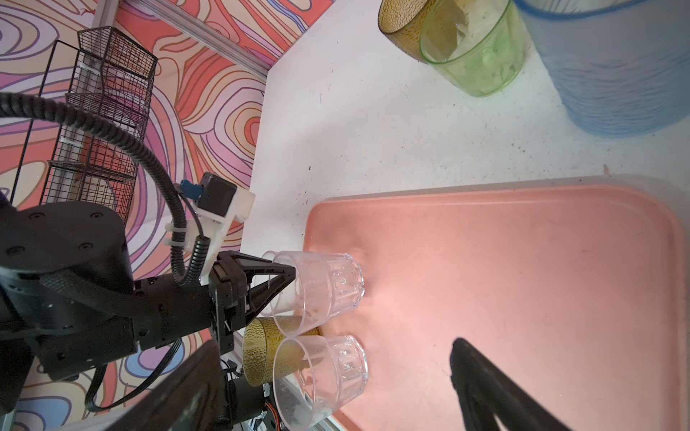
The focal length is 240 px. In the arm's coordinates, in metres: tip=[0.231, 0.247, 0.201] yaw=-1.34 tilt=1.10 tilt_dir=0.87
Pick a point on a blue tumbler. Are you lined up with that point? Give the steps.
Blue tumbler: at (612, 47)
Going straight down, the gripper lands at: (490, 324)
Offset right in the image ~ 0.102 m
Offset up in the image ~ 0.109 m
Image right, in the arm's axes = (cos(yaw), sin(yaw)) = (cos(-1.34), sin(-1.34)) = (0.229, -0.973)
Image up, in the arm's axes = (-sin(yaw), cos(yaw)) = (0.973, 0.229)
Move = offset right * image right + offset up * image up = 0.102 * (0.229, -0.973) + 0.109 * (0.973, 0.229) = (0.129, -0.074) m
Target = tip + move = (0.231, 0.247) + (0.129, -0.074) = (0.360, 0.173) m
Length of the move = sqrt(0.129**2 + (-0.074)**2) = 0.149 m
Lined up (within 0.02 m)? 0.149 >= 0.02, so no
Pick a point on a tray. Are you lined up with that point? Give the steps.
Tray: at (547, 274)
Going straight down, the gripper lands at: (490, 324)
Offset right in the image ~ 0.048 m
Offset up in the image ~ 0.036 m
Image right, in the arm's axes = (cos(yaw), sin(yaw)) = (cos(-1.34), sin(-1.34)) = (0.229, -0.973)
Image up, in the arm's axes = (-sin(yaw), cos(yaw)) = (0.973, 0.229)
Move = offset right * image right + offset up * image up = 0.048 * (0.229, -0.973) + 0.036 * (0.973, 0.229) = (0.046, -0.038) m
Target = tip + move = (0.231, 0.247) + (0.046, -0.038) = (0.277, 0.209) m
Length of the move = sqrt(0.046**2 + (-0.038)**2) = 0.060 m
Lined up (within 0.02 m)? 0.060 >= 0.02, so no
